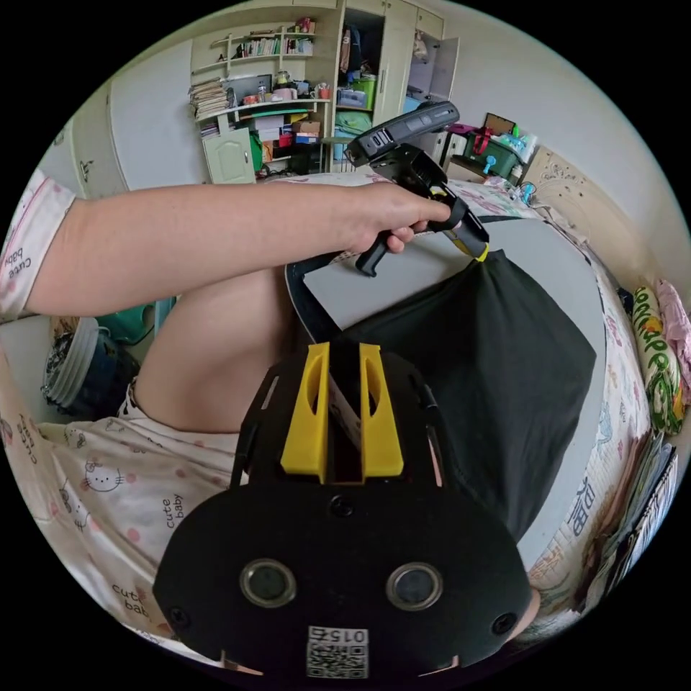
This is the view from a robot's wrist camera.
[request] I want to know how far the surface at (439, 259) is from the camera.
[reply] Approx. 29.9 cm
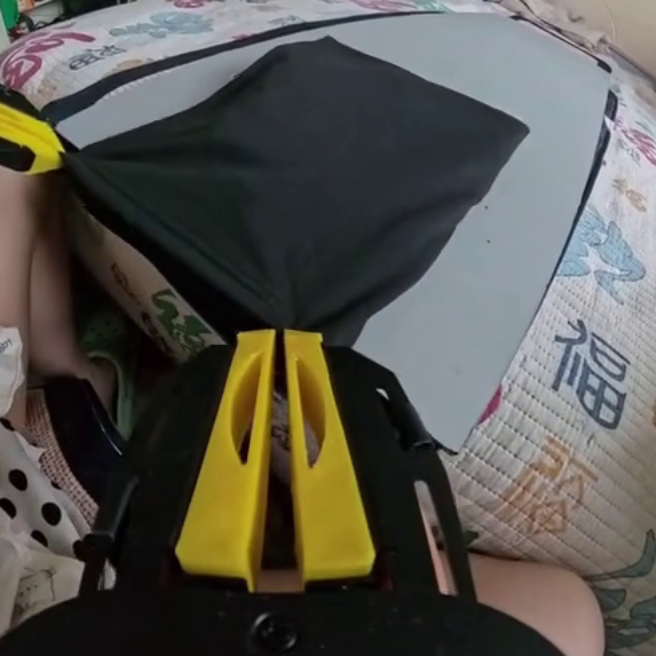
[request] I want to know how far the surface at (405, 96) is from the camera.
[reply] Approx. 39.6 cm
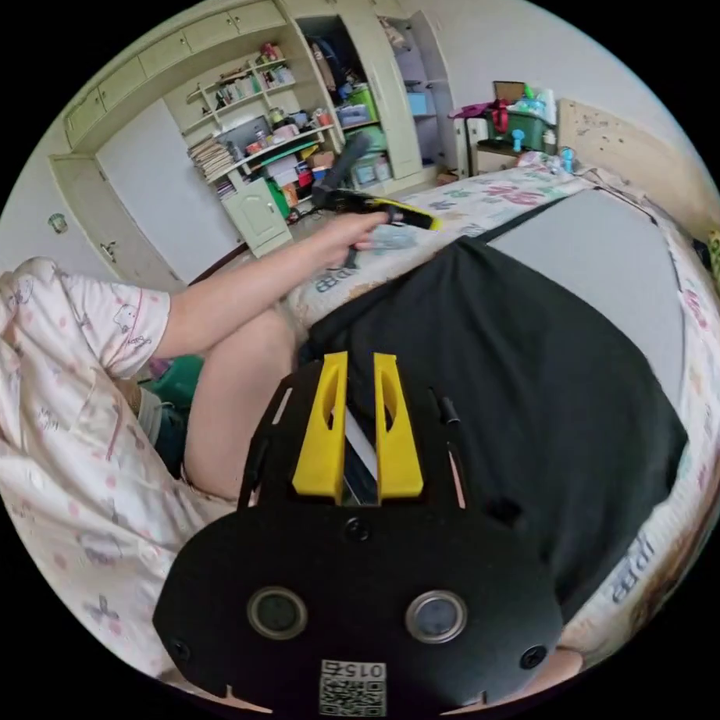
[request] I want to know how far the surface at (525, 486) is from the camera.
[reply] Approx. 16.2 cm
